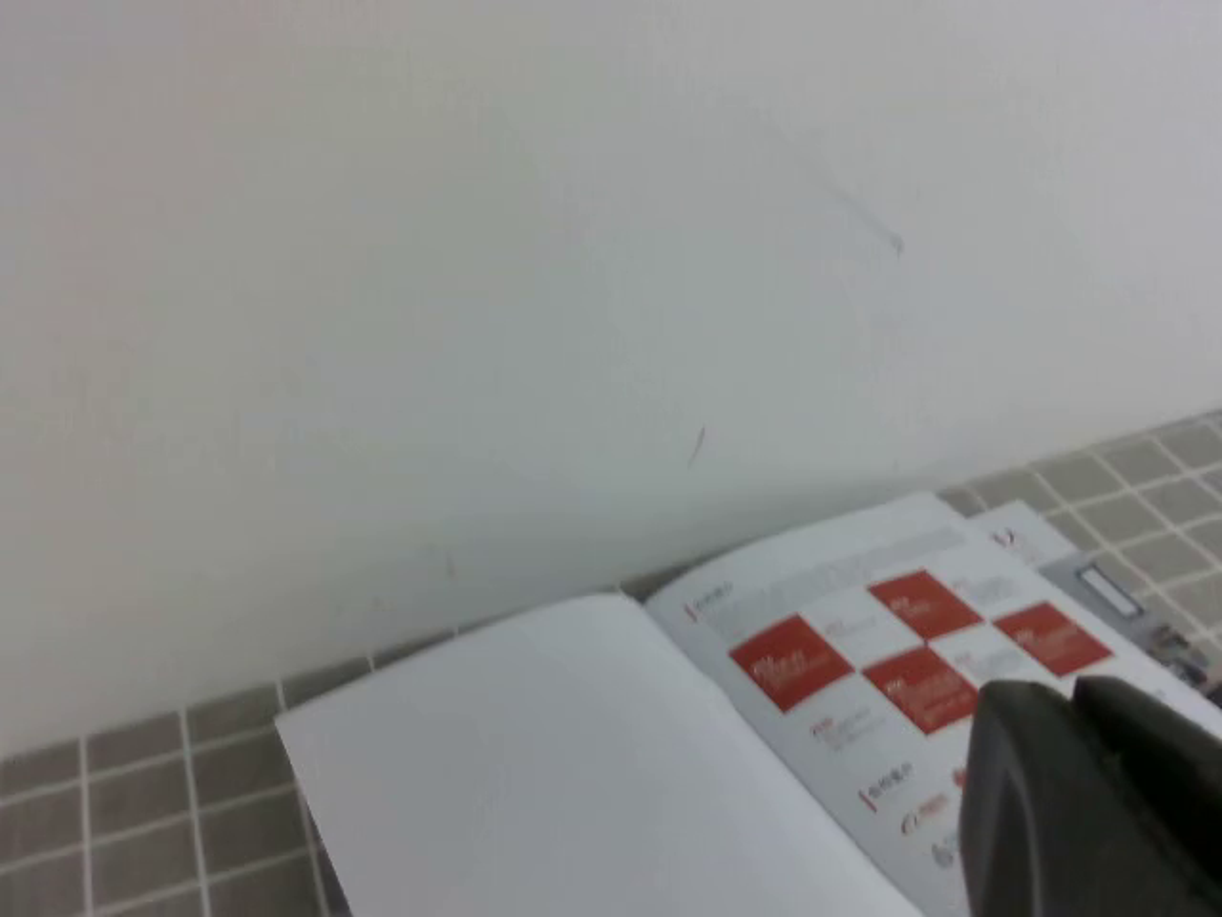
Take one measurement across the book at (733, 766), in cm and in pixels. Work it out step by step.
Actual size ≈ 41.4 cm
Endpoints: (343, 886), (1132, 645)
Size in the image = √((1132 - 343)² + (886 - 645)²) = 825 px
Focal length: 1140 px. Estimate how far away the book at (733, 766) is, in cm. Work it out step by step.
Distance = focal length × actual size / size in the image = 1140 × 41.4 / 825 = 57.2 cm
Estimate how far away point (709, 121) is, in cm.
51.7
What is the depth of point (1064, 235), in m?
0.648
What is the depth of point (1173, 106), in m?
0.624
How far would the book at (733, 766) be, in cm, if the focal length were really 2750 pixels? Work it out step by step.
Distance = focal length × actual size / size in the image = 2750 × 41.4 / 825 = 138.0 cm
